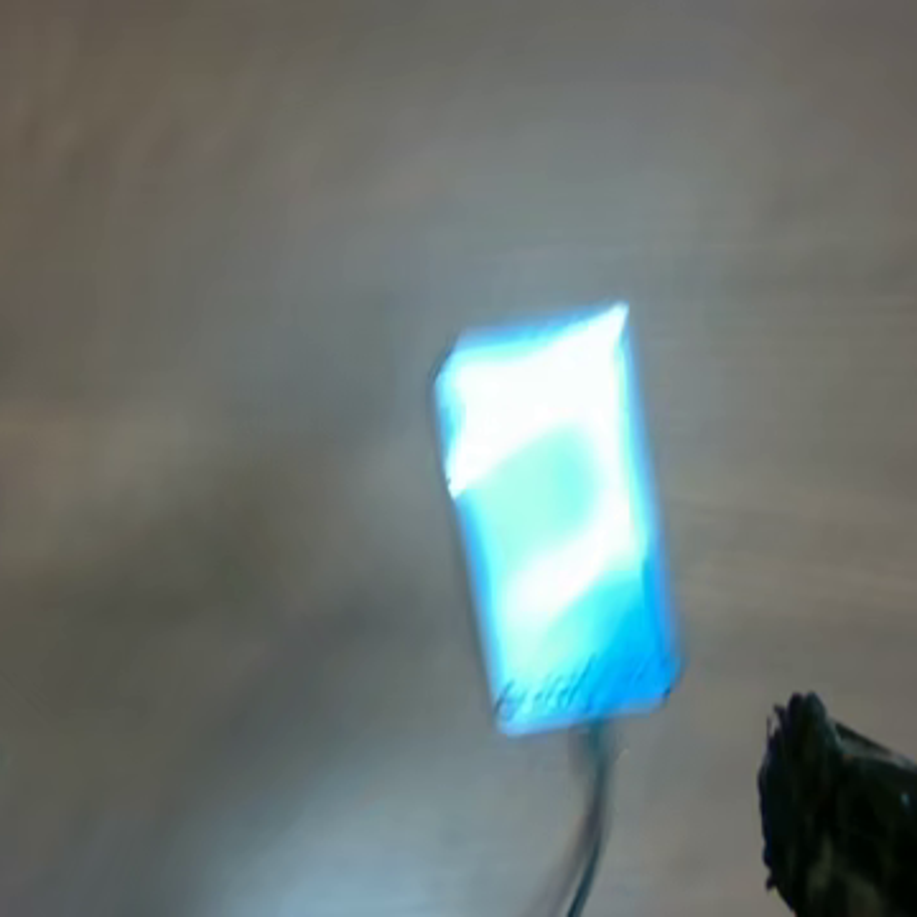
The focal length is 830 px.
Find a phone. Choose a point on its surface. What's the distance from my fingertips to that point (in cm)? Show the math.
Where the fingertips would meet: at (378, 752), depth ≈ 9.5 cm
Phone: at (546, 457), depth ≈ 34.2 cm
Forward = object depth - fingertip depth = 34.2 - 9.5 = 24.7 cm
Right of the fingertips ≈ 6.7 cm
Down from the fingertips ≈ -3.5 cm
Total distance = √(forward² + right² + down²) = √(24.7² + 6.7² + (-3.5)²) = 25.8 cm
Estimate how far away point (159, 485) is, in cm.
34.6
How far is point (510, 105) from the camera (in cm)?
34.9
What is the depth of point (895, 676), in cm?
35.4
